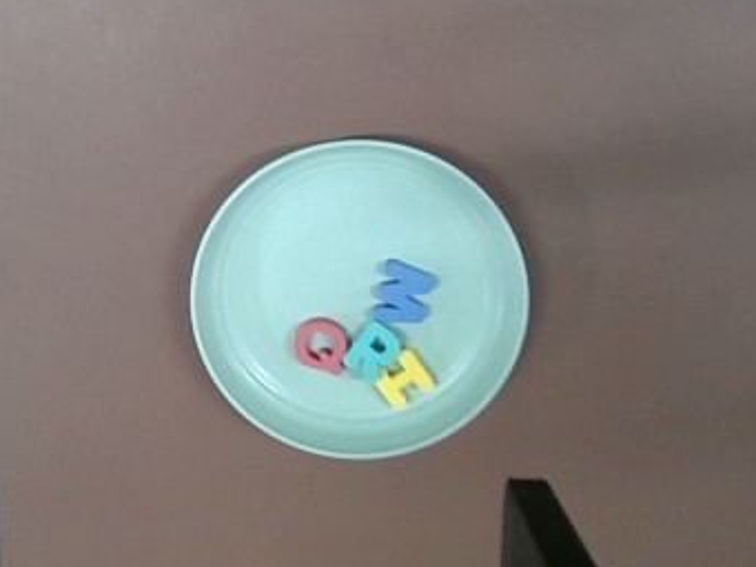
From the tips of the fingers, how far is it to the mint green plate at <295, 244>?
0.363 meters
